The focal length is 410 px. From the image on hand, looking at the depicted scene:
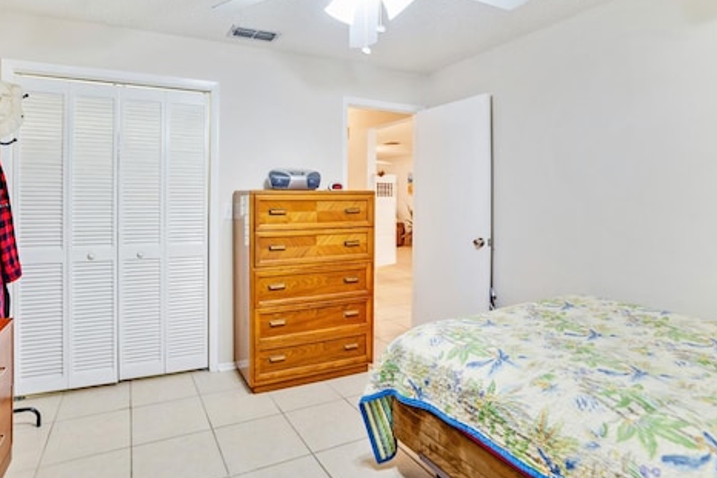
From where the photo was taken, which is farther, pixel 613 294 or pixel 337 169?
pixel 337 169

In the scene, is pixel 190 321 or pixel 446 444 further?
pixel 190 321

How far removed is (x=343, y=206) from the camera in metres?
2.99

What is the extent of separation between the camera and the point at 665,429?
123cm

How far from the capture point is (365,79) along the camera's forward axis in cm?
355

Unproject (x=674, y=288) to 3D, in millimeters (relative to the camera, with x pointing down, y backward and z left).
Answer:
(243, -2444, -1636)

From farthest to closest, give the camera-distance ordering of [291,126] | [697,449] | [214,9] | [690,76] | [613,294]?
[291,126] > [613,294] > [690,76] > [214,9] > [697,449]

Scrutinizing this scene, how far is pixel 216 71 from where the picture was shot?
9.38 feet

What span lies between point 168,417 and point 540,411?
79.1 inches

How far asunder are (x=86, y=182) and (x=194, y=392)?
5.15 feet

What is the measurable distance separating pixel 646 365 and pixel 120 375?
291cm

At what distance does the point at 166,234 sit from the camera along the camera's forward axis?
9.21 feet

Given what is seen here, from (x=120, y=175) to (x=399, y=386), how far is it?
220 cm

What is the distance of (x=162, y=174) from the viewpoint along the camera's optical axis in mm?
2740

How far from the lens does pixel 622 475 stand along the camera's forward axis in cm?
119

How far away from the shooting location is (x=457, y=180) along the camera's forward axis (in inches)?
136

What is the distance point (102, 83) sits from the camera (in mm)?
2522

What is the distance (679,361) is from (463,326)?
29.5 inches

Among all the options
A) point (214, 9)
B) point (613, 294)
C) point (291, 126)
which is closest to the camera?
point (214, 9)

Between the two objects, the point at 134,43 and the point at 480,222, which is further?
the point at 480,222

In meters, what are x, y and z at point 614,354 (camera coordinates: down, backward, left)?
(0.43, -1.76, -0.96)

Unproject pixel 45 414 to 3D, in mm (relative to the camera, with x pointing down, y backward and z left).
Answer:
(1035, -2302, 1857)

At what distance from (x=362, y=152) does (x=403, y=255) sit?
3.82 m
